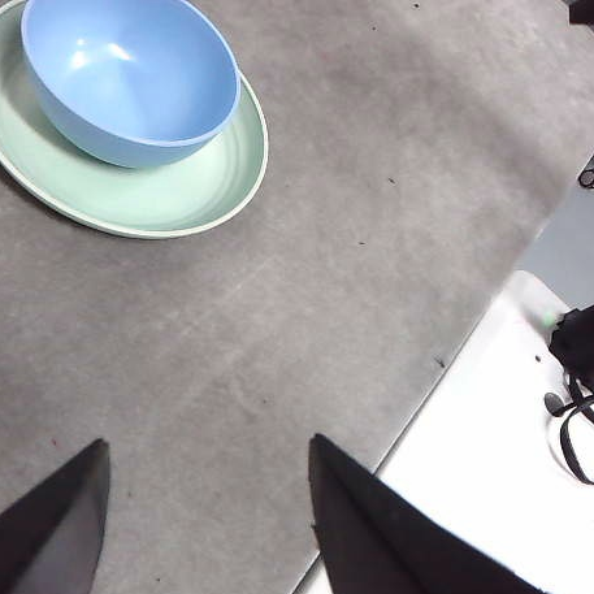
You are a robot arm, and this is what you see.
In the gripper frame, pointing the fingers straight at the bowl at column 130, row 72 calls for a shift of 2.3 in to the left and 3.3 in up.
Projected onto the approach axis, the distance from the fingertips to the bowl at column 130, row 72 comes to 14.1 in.
